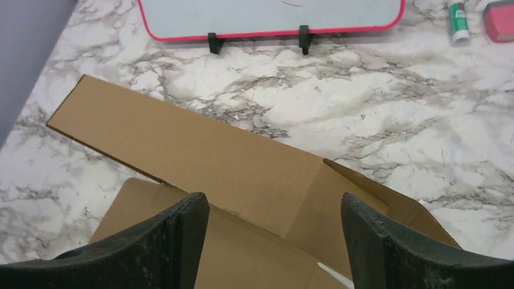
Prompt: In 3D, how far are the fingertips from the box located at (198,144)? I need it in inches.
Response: 3.8

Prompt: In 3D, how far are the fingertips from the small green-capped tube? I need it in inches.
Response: 16.2

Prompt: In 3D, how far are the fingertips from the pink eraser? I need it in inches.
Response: 16.7

